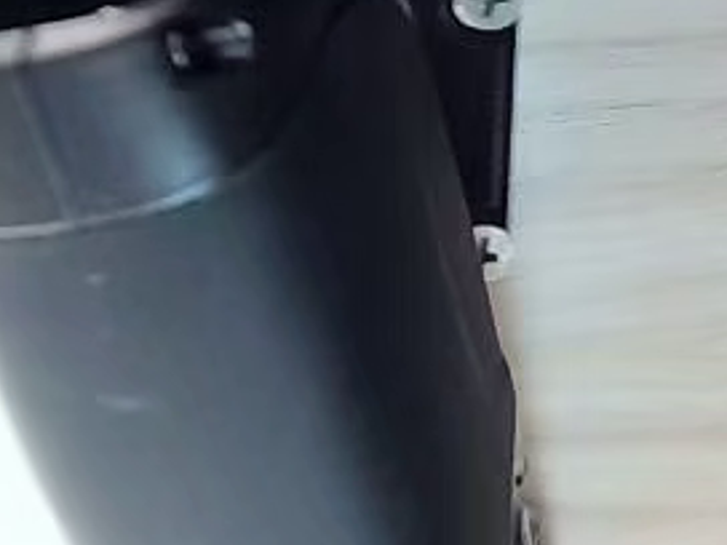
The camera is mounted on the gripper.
Could you check which is nearer to the camera, the spot at pixel [396, 177] or the spot at pixel [709, 217]? the spot at pixel [396, 177]
Range to the spot at pixel [49, 372]? roughly 2.6 inches
From the camera's point of view, is the spot at pixel [113, 516] or the spot at pixel [701, 375] farther away? the spot at pixel [701, 375]
